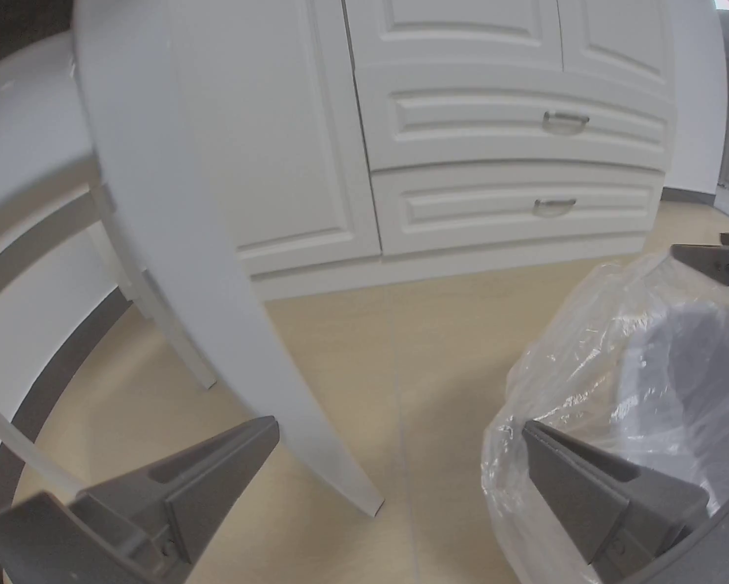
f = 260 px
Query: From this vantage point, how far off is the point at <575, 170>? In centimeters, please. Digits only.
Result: 40.5
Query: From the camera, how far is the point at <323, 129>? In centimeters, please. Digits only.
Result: 40.8
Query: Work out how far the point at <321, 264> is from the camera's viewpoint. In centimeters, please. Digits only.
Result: 57.9
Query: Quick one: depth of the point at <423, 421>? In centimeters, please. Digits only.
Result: 31.4
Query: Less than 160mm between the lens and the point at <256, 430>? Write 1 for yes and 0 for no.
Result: 1
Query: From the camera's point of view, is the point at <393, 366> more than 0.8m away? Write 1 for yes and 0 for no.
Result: 0
